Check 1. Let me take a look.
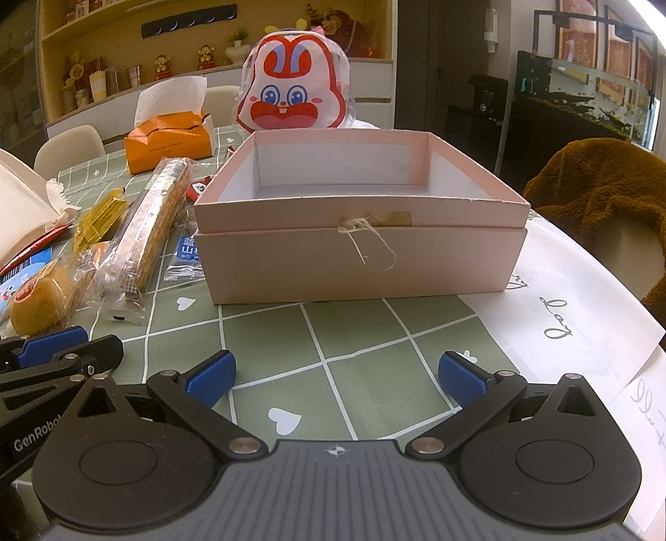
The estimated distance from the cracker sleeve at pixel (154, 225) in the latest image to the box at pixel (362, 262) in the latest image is 16.1 centimetres.
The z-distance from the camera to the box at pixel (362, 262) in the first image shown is 17.8 centimetres.
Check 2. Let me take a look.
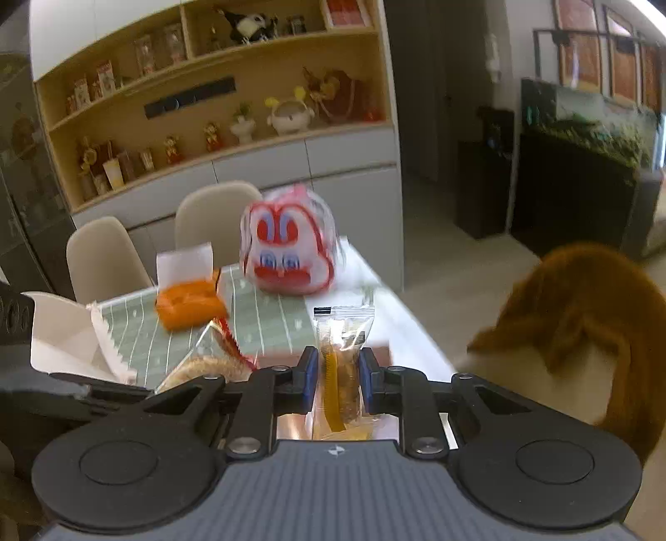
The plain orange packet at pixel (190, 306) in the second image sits 59.0 centimetres from the camera.
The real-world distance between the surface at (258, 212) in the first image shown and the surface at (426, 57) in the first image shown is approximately 314.9 centimetres.
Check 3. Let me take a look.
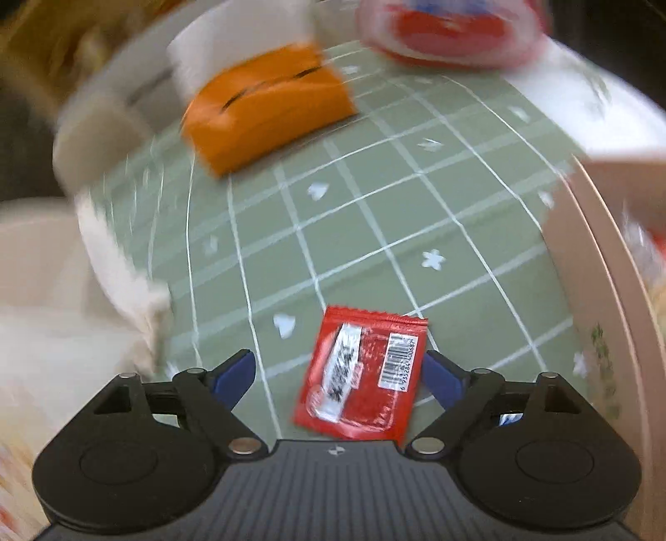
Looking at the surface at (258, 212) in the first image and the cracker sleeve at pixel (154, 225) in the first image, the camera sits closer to the surface at (258, 212) in the first image.
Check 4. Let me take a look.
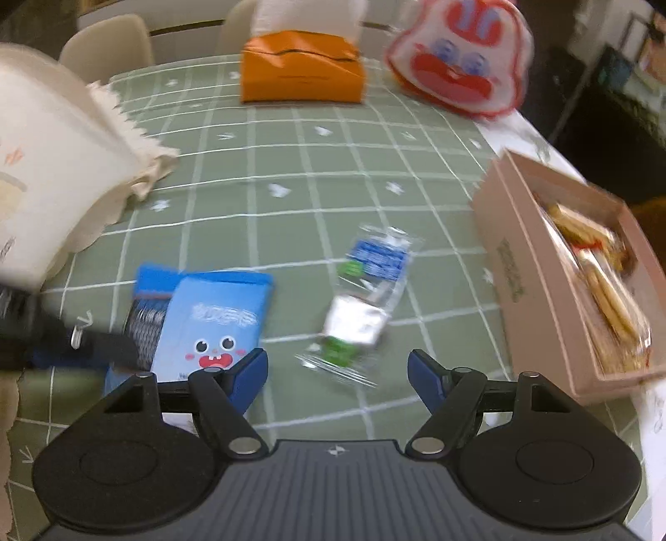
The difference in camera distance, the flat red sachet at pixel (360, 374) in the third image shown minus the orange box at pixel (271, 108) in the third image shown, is -7.9 centimetres.
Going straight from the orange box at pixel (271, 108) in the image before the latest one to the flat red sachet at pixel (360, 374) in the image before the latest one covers 22.6 centimetres.
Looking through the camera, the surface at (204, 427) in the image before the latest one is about 6.2 centimetres away.
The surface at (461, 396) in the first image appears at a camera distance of 10.8 centimetres.
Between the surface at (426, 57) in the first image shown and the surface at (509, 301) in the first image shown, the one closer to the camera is the surface at (509, 301) in the first image shown.
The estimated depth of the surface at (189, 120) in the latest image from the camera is 29.7 centimetres.
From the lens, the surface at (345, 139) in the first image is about 31.2 centimetres away.
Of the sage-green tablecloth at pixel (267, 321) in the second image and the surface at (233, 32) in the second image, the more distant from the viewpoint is the surface at (233, 32) in the second image.
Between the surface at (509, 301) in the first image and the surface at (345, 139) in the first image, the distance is 23.3 centimetres.
